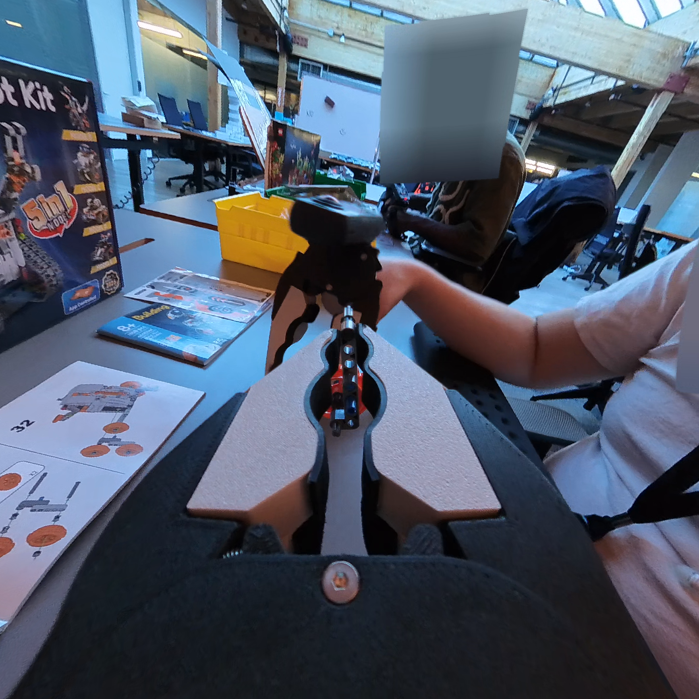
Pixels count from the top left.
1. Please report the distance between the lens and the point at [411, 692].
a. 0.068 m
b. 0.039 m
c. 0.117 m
b.
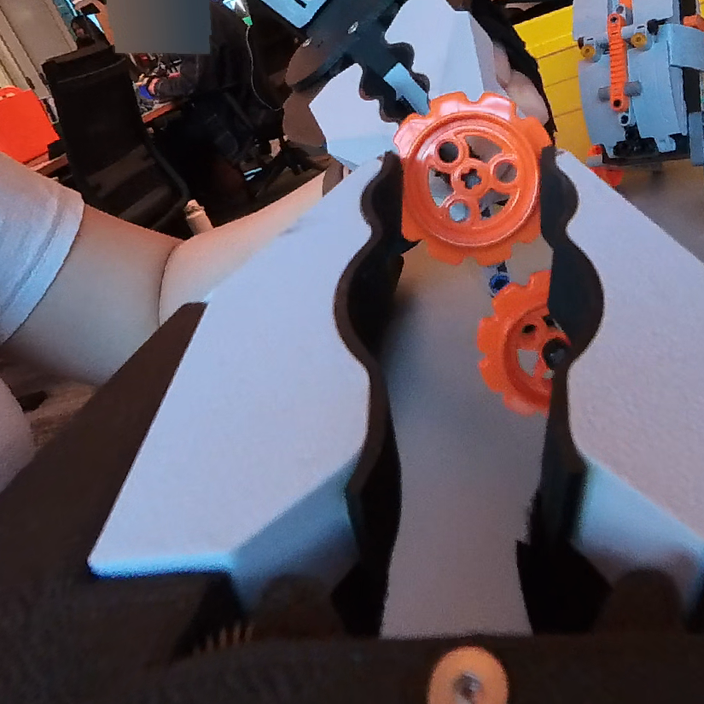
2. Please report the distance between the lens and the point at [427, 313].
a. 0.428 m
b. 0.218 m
a.
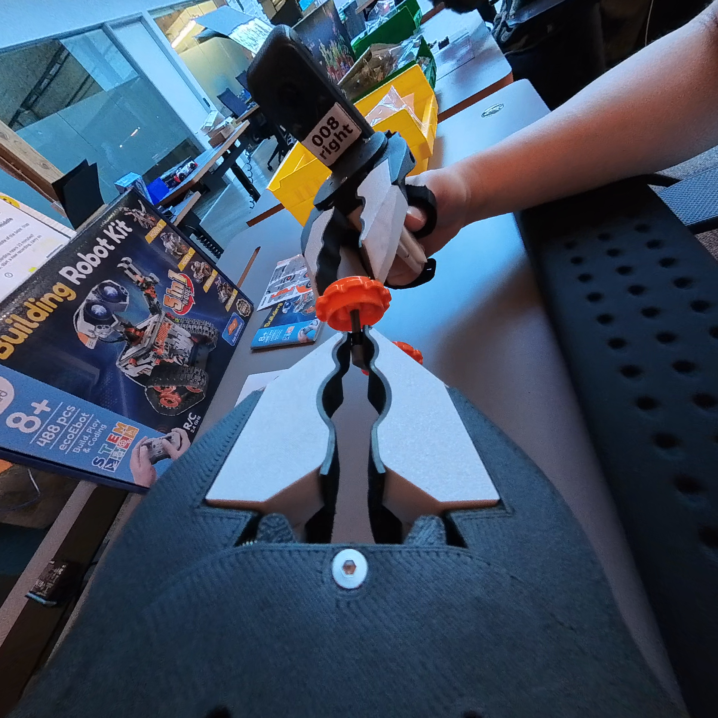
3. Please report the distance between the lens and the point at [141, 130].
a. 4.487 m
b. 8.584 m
a.
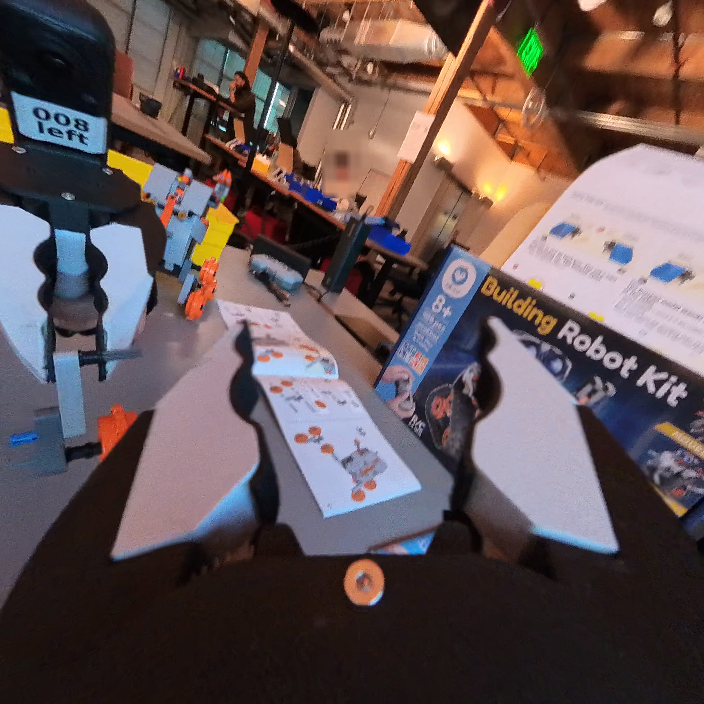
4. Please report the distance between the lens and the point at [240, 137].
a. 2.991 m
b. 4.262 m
b.
